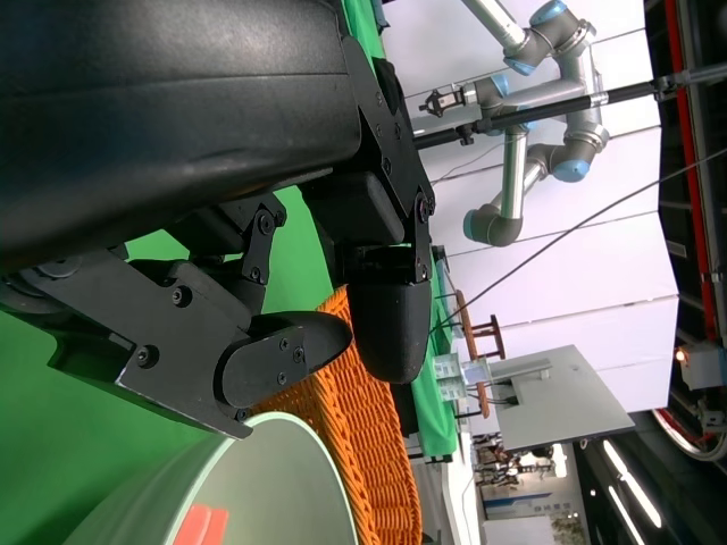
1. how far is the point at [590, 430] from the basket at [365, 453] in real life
96.0 centimeters
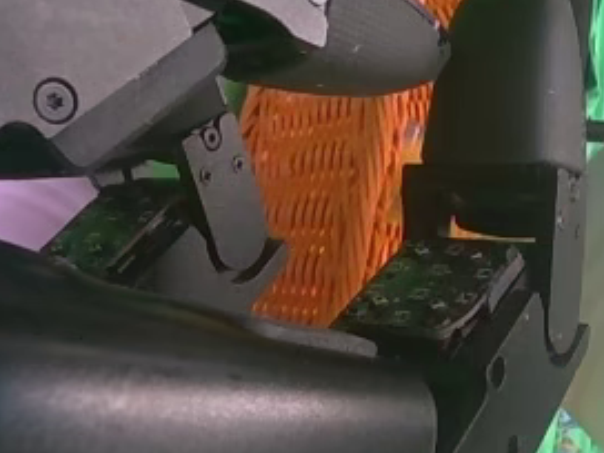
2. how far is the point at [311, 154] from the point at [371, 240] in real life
5.2 centimeters
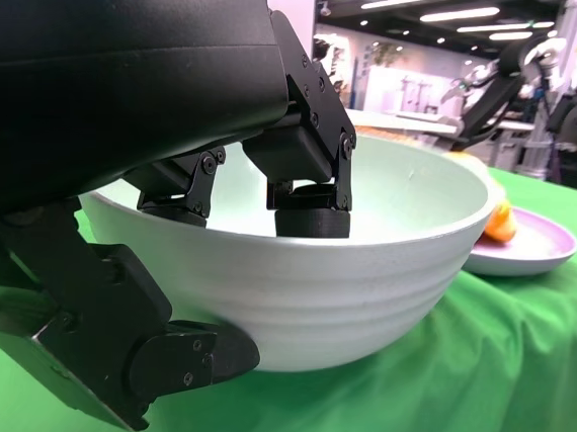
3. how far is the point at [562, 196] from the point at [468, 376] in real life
55.3 centimeters
